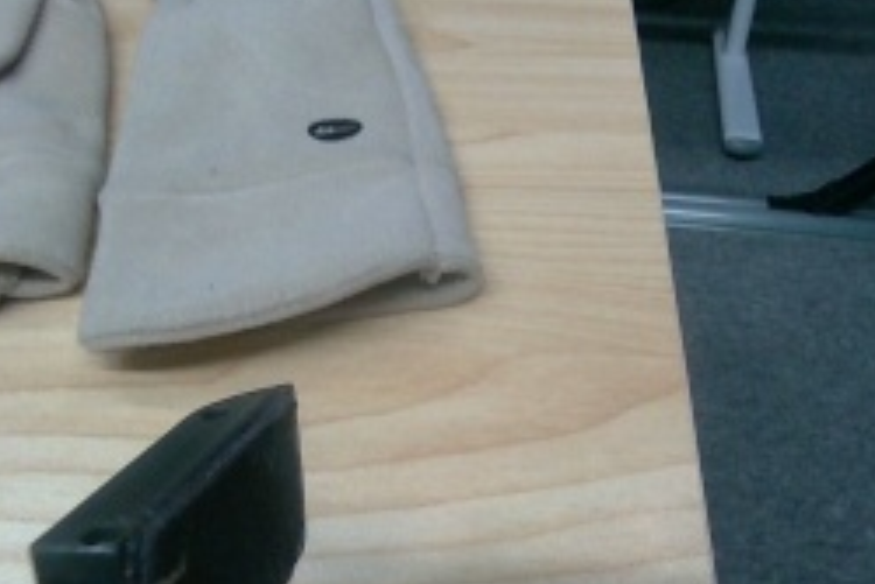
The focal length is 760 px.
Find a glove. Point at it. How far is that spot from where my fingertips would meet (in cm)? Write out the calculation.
Where the fingertips would meet: pixel (594, 438), depth ≈ 11.2 cm
Glove: pixel (281, 204), depth ≈ 18.9 cm
Ahead = object depth - fingertip depth = 18.9 - 11.2 = 7.7 cm
Right of the fingertips ≈ -7.2 cm
Down from the fingertips ≈ -5.4 cm
Straight-line distance = √(ahead² + right² + down²) = √(7.7² + (-7.2)² + (-5.4)²) = 11.8 cm
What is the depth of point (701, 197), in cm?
124.7
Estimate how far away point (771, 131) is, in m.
1.427
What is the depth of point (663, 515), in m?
0.142
